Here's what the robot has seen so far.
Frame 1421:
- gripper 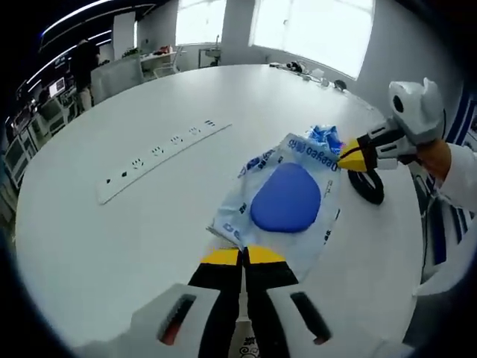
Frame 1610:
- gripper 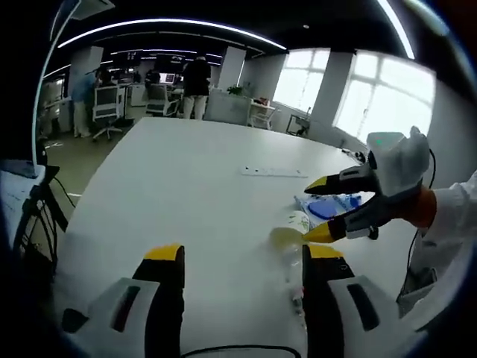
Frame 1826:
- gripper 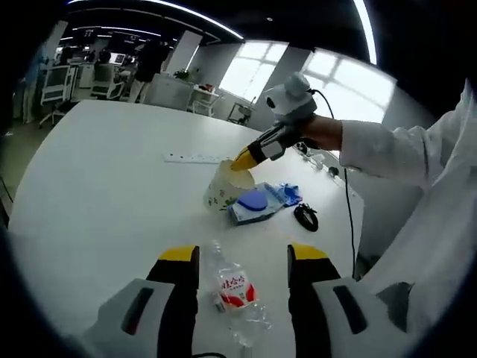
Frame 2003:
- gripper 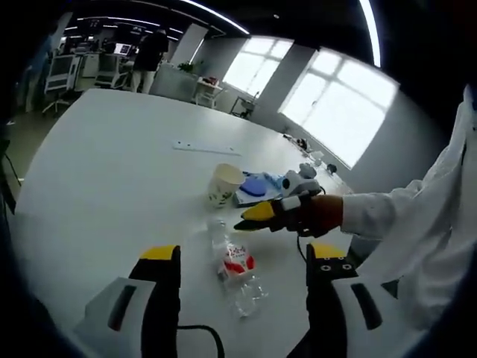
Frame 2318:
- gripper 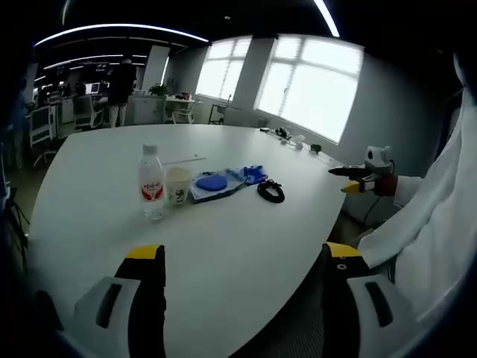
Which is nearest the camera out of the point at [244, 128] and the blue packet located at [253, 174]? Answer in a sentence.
In the depth comparison of the point at [244, 128] and the blue packet located at [253, 174], the closer one is the blue packet located at [253, 174].

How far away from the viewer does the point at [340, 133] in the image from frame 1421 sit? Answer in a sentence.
The estimated depth of the point at [340, 133] in the image from frame 1421 from the camera is 39.1 cm.

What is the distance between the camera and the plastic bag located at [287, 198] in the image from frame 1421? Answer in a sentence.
Measured from the camera, the plastic bag located at [287, 198] in the image from frame 1421 is 17.6 cm away.

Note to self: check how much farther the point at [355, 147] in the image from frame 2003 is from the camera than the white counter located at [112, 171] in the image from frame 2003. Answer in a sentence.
Relative to the camera, the point at [355, 147] in the image from frame 2003 is deeper than the white counter located at [112, 171] in the image from frame 2003 by 169.8 cm.

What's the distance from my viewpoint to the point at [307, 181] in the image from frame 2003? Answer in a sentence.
From the lens, the point at [307, 181] in the image from frame 2003 is about 29.6 cm away.

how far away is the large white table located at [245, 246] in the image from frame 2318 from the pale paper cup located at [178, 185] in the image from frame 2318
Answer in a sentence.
The real-world distance between the pale paper cup located at [178, 185] in the image from frame 2318 and the large white table located at [245, 246] in the image from frame 2318 is approximately 21.0 cm.

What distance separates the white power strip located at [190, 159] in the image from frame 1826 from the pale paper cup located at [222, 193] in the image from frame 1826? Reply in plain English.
Straight-line distance, the white power strip located at [190, 159] in the image from frame 1826 to the pale paper cup located at [222, 193] in the image from frame 1826: 26.5 cm.

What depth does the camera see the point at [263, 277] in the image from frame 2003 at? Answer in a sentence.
The distance between the lens and the point at [263, 277] in the image from frame 2003 is 25.0 cm.

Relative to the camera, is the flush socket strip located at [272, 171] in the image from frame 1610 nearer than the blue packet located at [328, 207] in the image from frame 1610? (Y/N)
N

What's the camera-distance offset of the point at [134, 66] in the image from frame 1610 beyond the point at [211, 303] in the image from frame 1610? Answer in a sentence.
From the camera, the point at [134, 66] in the image from frame 1610 is more distant than the point at [211, 303] in the image from frame 1610 by 182.7 cm.

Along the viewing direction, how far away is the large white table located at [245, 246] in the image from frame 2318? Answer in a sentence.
By my estimate, the large white table located at [245, 246] in the image from frame 2318 is 33.1 cm from the camera.

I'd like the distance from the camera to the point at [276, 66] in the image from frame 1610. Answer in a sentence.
Measured from the camera, the point at [276, 66] in the image from frame 1610 is 412.3 cm away.

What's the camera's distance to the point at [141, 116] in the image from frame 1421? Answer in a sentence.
The point at [141, 116] in the image from frame 1421 sits 32.2 cm from the camera.

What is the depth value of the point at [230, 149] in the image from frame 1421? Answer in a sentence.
By my estimate, the point at [230, 149] in the image from frame 1421 is 26.7 cm from the camera.

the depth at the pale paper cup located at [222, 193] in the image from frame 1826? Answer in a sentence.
In camera coordinates, the pale paper cup located at [222, 193] in the image from frame 1826 has a depth of 25.6 cm.

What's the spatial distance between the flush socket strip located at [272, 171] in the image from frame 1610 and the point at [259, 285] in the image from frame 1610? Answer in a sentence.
The real-world distance between the flush socket strip located at [272, 171] in the image from frame 1610 and the point at [259, 285] in the image from frame 1610 is approximately 40.2 cm.

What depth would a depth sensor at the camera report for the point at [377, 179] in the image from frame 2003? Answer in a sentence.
From the lens, the point at [377, 179] in the image from frame 2003 is about 167.4 cm away.

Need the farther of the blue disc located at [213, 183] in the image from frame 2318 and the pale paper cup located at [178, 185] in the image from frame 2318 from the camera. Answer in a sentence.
Looking at the blue disc located at [213, 183] in the image from frame 2318 and the pale paper cup located at [178, 185] in the image from frame 2318, the one further back is the blue disc.

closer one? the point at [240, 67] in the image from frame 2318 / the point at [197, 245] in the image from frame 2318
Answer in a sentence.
Of the point at [240, 67] in the image from frame 2318 and the point at [197, 245] in the image from frame 2318, the shallower in depth is the point at [197, 245] in the image from frame 2318.

